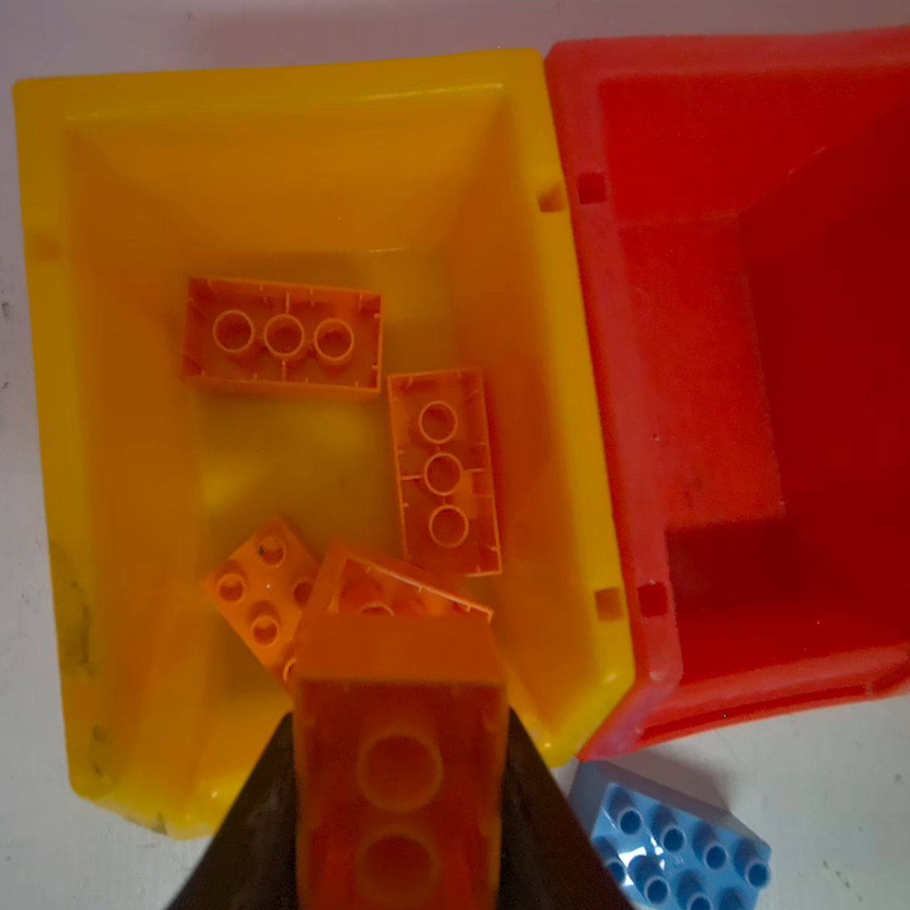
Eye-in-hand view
### Starting above the orange brick at (283, 340), does the gripper need to move left in the image to reach the blue lego at (683, 858)?
A: yes
B: no
B: no

### Flicking between left and right images of a stereo camera here, which would appear to jump more: the pronged orange lego at (401, 682) or the blue lego at (683, 858)?
A: the pronged orange lego
B: the blue lego
A: the pronged orange lego

### Assuming identical actual sizes, which would cover more pixels: the pronged orange lego at (401, 682) or the blue lego at (683, 858)?
A: the blue lego
B: the pronged orange lego
B: the pronged orange lego

### False or true: from the camera, it is false that the blue lego at (683, 858) is right of the pronged orange lego at (401, 682)?
A: true
B: false
B: false

### Suppose the wrist-camera picture is spun 180 degrees. Of the blue lego at (683, 858) or the pronged orange lego at (401, 682), which ends up closer to the image's top?
A: the blue lego
B: the pronged orange lego
A: the blue lego

### Suppose the image is a map with north at the top. Is the pronged orange lego at (401, 682) north of the blue lego at (683, 858)?
A: yes
B: no
A: yes

